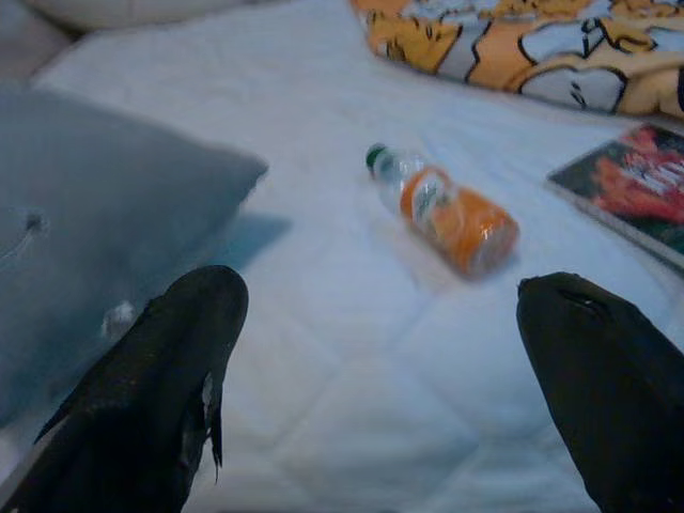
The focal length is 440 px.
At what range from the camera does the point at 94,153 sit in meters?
0.325

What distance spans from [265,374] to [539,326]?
0.886ft

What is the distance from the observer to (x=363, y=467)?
30.4cm

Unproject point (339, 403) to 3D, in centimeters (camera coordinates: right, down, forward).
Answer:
(-0.4, 10.6, 31.7)

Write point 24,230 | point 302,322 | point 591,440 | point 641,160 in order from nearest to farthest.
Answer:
point 591,440 → point 24,230 → point 302,322 → point 641,160

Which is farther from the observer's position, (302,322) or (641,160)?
(641,160)

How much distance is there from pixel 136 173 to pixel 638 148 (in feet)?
1.466

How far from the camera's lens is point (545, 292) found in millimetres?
89

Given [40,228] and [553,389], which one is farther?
[40,228]

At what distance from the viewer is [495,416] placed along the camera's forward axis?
30.7cm

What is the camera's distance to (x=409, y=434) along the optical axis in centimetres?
30.6

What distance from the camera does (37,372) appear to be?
10.78 inches

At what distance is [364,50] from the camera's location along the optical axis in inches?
29.71

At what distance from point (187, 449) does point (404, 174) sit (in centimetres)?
36.4

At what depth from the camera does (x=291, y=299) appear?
36.9 cm

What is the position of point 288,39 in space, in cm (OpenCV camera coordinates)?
(-11.3, -43.1, 86.3)

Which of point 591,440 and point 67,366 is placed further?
point 67,366

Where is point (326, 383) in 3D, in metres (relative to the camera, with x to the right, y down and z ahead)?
(-0.014, 0.093, 0.324)

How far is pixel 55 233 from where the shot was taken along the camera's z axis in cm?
28.6

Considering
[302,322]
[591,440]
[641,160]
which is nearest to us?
[591,440]

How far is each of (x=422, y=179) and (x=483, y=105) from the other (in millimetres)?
245

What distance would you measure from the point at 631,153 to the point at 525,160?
9.4cm

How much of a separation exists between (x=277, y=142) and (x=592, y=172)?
1.184 feet
